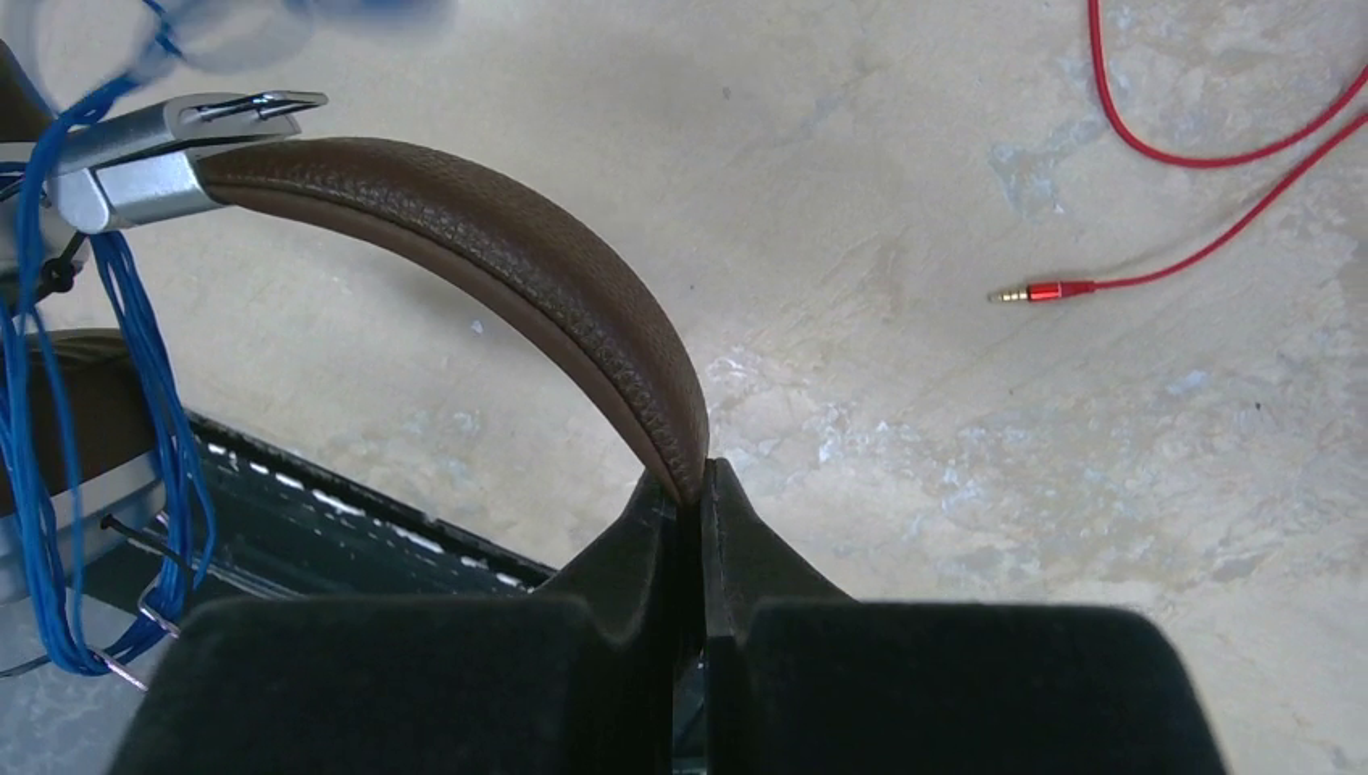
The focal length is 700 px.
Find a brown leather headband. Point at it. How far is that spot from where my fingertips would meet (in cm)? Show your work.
Where the fingertips would meet: at (689, 470), depth ≈ 15.0 cm
Brown leather headband: at (396, 194), depth ≈ 10.4 cm
Ahead = object depth - fingertip depth = 10.4 - 15.0 = -4.6 cm
Right of the fingertips ≈ -4.3 cm
Down from the fingertips ≈ -4.6 cm
Total distance = √(ahead² + right² + down²) = √((-4.6)² + (-4.3)² + (-4.6)²) = 7.8 cm
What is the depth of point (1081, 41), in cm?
25.0
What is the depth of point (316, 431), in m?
0.32
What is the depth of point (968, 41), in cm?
25.2
